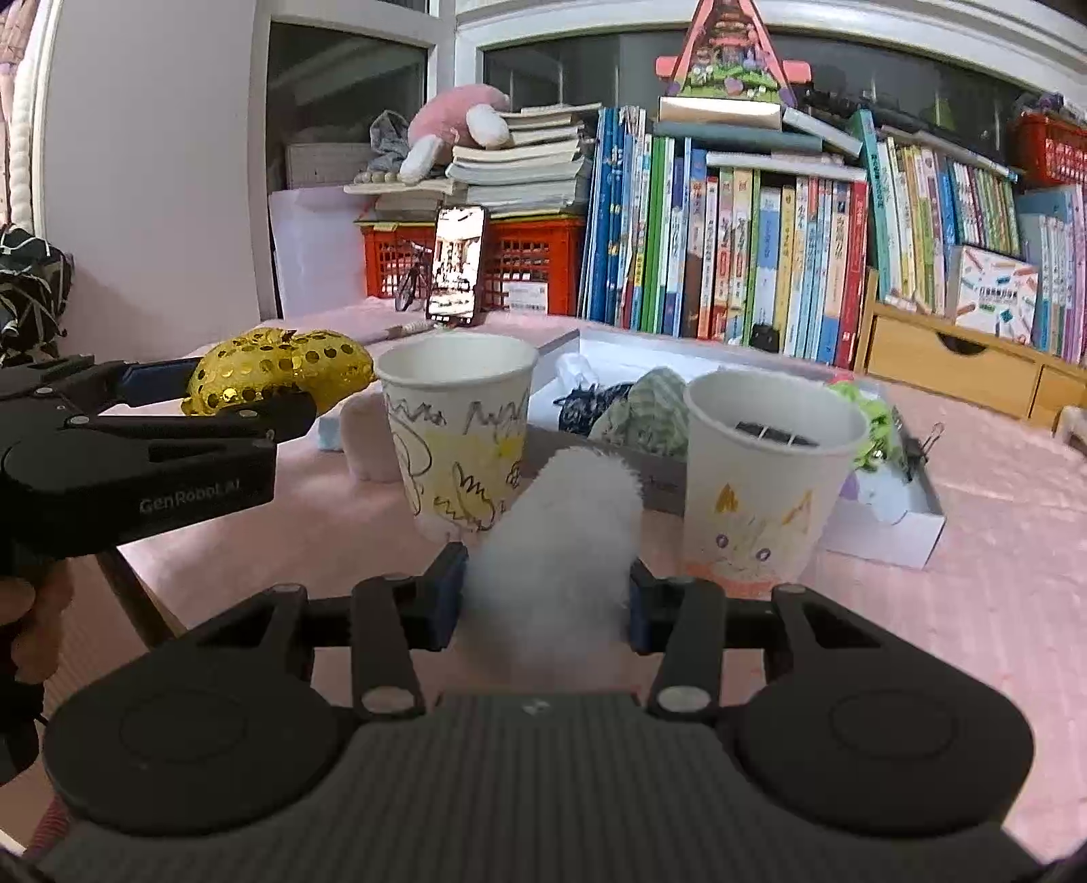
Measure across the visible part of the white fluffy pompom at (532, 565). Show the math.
True size ≈ 3.8 cm
Edges: (471, 557), (628, 578)
Apparent size = √((628 - 471)² + (578 - 557)²) = 158 px
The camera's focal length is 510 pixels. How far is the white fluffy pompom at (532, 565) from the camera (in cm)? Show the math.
Depth = focal length · true size / apparent size = 510 · 3.8 / 158 = 12.3 cm
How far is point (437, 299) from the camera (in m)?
0.652
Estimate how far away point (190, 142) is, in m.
0.450
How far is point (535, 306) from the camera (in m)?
0.665
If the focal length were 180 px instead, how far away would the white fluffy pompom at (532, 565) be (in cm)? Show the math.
Depth = focal length · true size / apparent size = 180 · 3.8 / 158 = 4.3 cm
